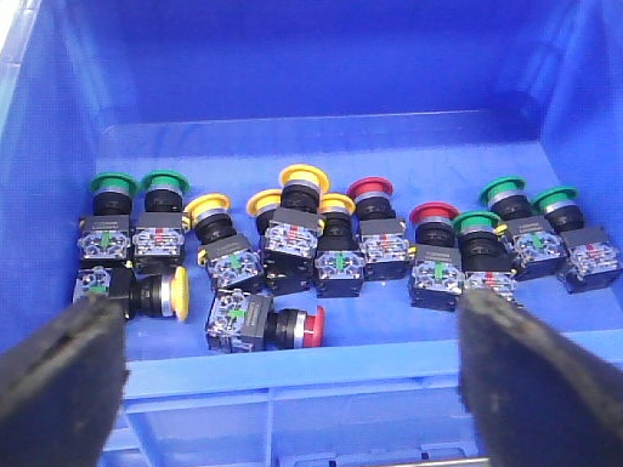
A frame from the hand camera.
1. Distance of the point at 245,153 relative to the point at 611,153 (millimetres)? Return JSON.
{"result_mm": 290}
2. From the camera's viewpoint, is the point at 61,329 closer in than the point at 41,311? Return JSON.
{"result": true}
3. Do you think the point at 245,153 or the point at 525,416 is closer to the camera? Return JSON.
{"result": "point at 525,416"}
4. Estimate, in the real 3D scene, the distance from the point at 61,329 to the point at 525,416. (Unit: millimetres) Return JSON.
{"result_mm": 68}
